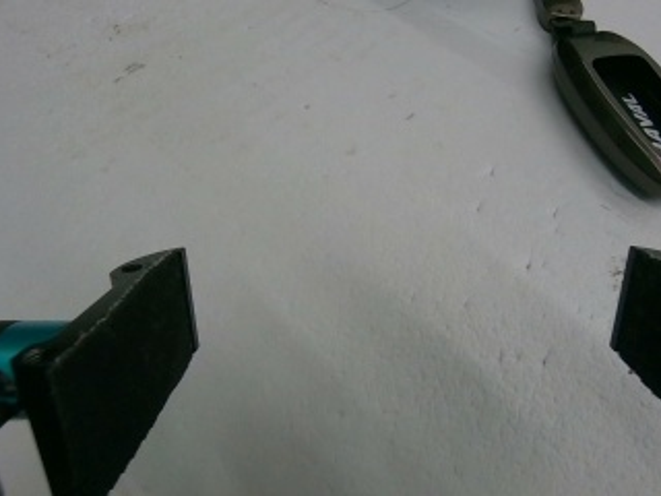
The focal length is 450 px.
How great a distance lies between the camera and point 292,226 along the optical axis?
16.1 centimetres

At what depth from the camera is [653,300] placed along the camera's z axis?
0.08m

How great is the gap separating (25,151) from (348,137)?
127mm

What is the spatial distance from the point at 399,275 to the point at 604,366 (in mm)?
68

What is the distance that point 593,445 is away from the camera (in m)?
0.12

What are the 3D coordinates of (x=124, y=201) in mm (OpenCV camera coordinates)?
(-75, -17, 168)

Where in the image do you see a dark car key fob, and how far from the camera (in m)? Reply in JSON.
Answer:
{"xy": [643, 116], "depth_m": 0.175}

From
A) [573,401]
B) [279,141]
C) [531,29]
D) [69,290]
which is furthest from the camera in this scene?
[531,29]

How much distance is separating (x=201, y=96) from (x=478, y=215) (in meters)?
0.13

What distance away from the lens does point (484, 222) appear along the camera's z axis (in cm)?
16.0

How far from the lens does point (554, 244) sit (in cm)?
15.4

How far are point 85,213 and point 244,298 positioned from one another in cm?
6.9

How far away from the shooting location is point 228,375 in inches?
5.27

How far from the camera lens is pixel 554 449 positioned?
12.0cm

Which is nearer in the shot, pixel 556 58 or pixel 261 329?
pixel 261 329

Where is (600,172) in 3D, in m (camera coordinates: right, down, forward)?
(0.107, -0.030, 0.171)

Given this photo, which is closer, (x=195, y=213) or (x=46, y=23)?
(x=195, y=213)

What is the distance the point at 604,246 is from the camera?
154 mm
